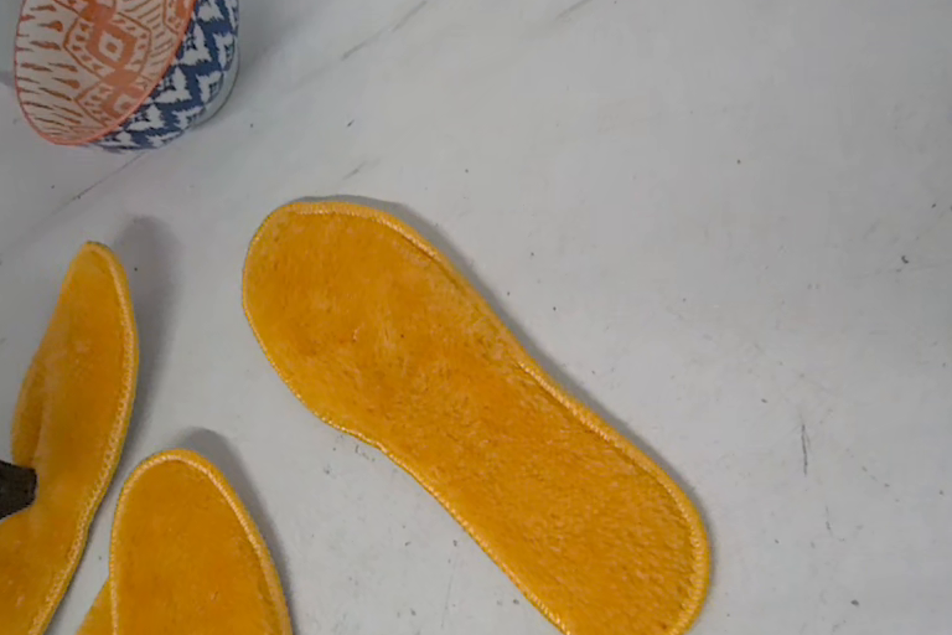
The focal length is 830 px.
Suppose a toy car drives from the orange patterned bowl @ (124, 37) straight to the photo's right side. Does it have to cross the middle of the photo?
Answer: Yes
Is the pixel column number of the orange patterned bowl @ (124, 37) higher than that of the image's centre column?
Answer: No
